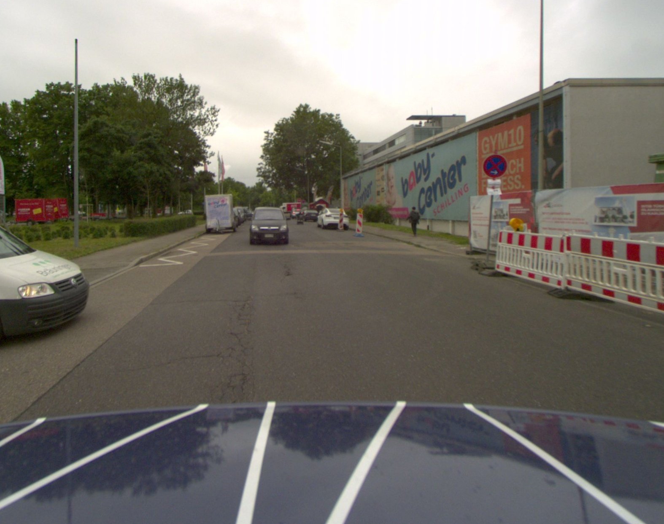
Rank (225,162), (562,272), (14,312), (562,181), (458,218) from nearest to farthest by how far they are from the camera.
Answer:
(14,312) < (562,272) < (562,181) < (458,218) < (225,162)

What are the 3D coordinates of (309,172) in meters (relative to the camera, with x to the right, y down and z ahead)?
(-4.51, -16.88, 71.35)

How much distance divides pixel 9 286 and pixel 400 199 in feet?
127

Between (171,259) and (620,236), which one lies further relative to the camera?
(171,259)

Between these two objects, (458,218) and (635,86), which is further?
(458,218)

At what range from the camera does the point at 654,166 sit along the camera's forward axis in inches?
383

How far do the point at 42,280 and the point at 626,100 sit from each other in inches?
921

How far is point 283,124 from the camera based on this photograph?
6980 cm

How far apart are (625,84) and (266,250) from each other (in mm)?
18023

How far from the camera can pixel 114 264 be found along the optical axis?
1110cm

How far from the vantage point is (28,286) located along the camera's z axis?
4372 millimetres

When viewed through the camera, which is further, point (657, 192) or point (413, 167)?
point (413, 167)

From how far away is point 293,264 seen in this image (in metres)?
11.0

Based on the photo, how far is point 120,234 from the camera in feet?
67.8

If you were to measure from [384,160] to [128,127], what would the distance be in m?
29.1

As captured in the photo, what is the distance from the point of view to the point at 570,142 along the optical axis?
1881cm

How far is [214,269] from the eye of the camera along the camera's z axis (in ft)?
34.2

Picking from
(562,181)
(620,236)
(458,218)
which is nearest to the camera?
(620,236)

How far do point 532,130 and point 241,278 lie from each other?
19.1 meters

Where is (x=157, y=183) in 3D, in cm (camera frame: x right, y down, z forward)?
(-2066, -913, 4197)

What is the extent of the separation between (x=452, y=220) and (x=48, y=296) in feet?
95.4

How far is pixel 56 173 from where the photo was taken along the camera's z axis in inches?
2010

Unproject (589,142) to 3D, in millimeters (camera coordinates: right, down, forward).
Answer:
(11385, -5512, 18812)
